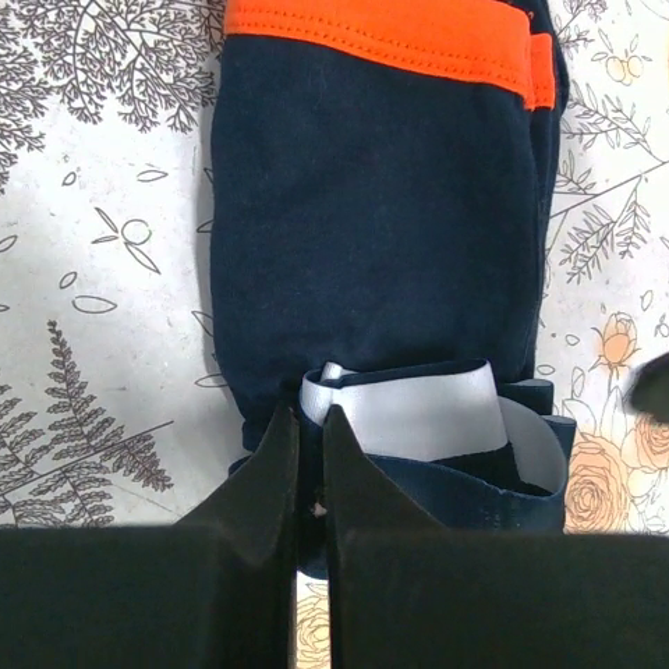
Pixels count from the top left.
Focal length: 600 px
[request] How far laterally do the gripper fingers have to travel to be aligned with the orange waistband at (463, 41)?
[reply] Right 0.035 m.
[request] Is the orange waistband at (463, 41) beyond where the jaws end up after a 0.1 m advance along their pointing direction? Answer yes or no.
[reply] No.
